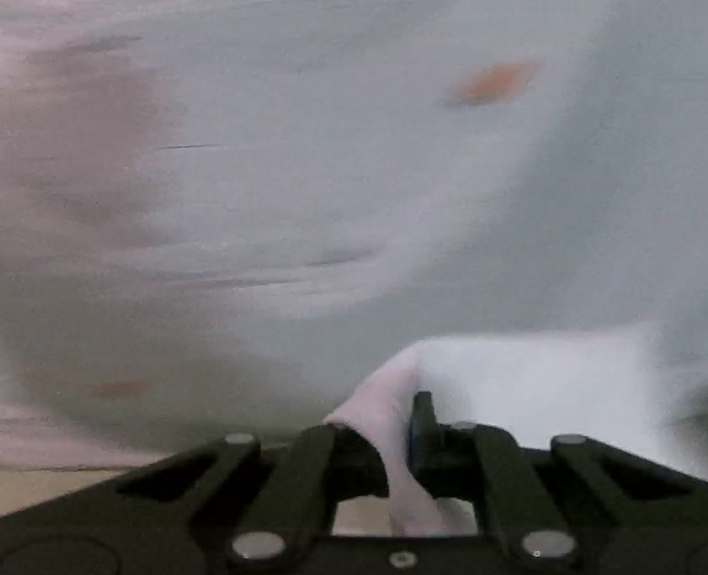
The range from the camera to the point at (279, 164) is 415 mm.
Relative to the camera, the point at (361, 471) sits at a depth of 91 mm.
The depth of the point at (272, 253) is 439 mm.
